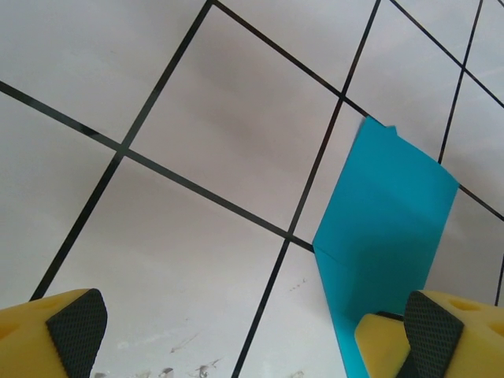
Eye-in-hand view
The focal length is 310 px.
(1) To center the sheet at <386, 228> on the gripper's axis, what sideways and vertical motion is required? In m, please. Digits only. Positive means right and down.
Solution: (+0.089, +0.043)
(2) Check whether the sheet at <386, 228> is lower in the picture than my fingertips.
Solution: no
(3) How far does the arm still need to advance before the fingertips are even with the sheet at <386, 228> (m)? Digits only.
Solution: 0.107
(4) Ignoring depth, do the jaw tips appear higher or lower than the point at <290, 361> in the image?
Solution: higher
